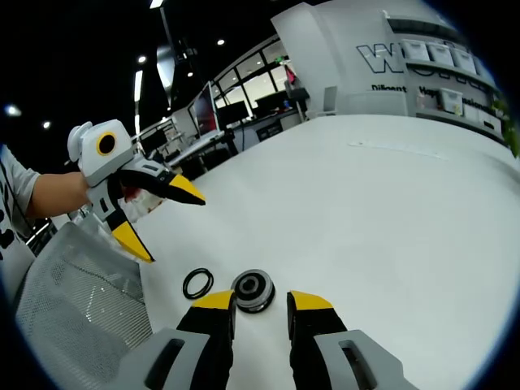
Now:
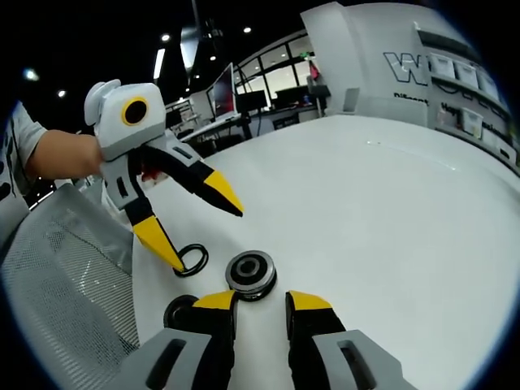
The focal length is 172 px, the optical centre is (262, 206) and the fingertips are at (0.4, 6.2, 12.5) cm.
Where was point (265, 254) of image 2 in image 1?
[263, 272]
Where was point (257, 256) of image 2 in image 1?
[256, 274]
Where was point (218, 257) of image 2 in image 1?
[222, 277]
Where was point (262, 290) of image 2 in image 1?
[262, 304]
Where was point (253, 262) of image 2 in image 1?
[253, 280]
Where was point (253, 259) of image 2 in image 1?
[253, 278]
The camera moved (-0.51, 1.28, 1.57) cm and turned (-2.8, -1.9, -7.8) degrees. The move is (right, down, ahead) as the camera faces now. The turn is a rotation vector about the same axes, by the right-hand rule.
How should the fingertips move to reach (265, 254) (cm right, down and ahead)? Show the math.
Same point in image 1: (263, 272)
Lens distortion: small
Corrected for the turn = (263, 272) rotated by (2.8, 1.9, 7.8) degrees = (260, 262)
Shift in y = 262 - 254 = 8 px, too small to triangulate
Depth by eye ~ 13.9 cm
Right of the camera = (x - centre x) * depth / focal length = (265 - 262) * 13.9 / 172 = 0.2 cm
Down from the camera = (y - centre y) * depth / focal length = (254 - 206) * 13.9 / 172 = 3.9 cm
Offset = (right, down, depth) - fingertips = (0.2, 3.9, 13.9) - (0.4, 6.2, 12.5) = (-0.2, -2.3, 1.4) cm
Between the fingers? no
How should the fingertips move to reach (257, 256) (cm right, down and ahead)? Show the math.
Same point in image 1: (256, 274)
Lens distortion: small
Corrected for the turn = (256, 274) rotated by (2.8, 1.9, 7.8) degrees = (253, 263)
Shift in y = 263 - 256 = 7 px, too small to triangulate
Depth by eye ~ 14.0 cm
Right of the camera = (x - centre x) * depth / focal length = (257 - 262) * 14.0 / 172 = -0.4 cm
Down from the camera = (y - centre y) * depth / focal length = (256 - 206) * 14.0 / 172 = 4.1 cm
Offset = (right, down, depth) - fingertips = (-0.4, 4.1, 14.0) - (0.4, 6.2, 12.5) = (-0.8, -2.1, 1.5) cm
Between the fingers? no
